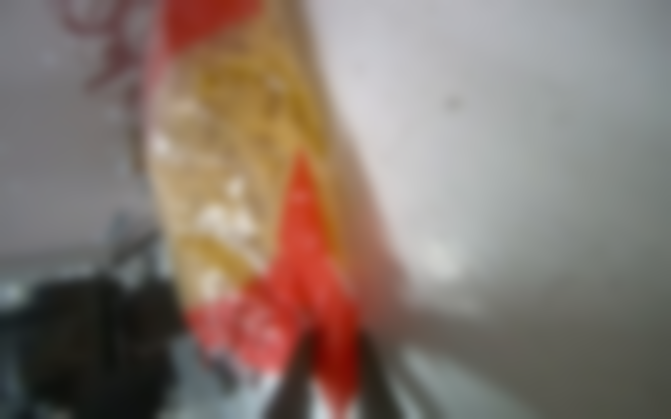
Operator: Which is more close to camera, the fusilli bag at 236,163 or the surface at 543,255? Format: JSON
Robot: {"value": "surface at 543,255"}
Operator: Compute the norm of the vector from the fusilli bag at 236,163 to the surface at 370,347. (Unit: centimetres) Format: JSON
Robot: {"value_cm": 8.4}
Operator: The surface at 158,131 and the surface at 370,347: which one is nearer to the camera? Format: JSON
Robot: {"value": "surface at 370,347"}
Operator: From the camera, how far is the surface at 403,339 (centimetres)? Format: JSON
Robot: {"value_cm": 8.5}
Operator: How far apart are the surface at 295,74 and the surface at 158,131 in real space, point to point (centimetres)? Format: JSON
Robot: {"value_cm": 7.4}
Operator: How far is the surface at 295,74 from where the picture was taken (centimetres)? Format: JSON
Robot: {"value_cm": 9.4}
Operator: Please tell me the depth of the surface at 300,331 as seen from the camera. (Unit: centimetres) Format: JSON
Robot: {"value_cm": 9.0}
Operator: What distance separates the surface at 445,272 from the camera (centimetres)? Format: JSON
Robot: {"value_cm": 7.1}
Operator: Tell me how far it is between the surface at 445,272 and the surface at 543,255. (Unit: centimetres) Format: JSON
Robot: {"value_cm": 2.4}
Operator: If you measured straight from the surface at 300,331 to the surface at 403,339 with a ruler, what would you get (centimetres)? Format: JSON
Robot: {"value_cm": 3.8}
